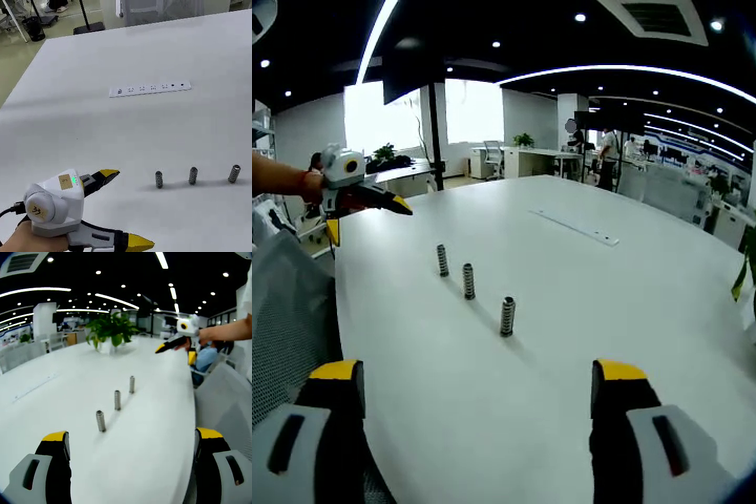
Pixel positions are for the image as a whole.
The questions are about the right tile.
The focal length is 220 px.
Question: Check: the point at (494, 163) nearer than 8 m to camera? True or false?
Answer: True

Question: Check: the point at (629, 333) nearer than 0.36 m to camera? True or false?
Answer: True

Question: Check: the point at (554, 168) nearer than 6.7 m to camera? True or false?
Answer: True

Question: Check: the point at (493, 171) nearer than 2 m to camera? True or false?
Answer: False

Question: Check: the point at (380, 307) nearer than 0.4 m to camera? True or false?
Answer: True

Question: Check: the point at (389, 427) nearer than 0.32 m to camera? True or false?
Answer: True

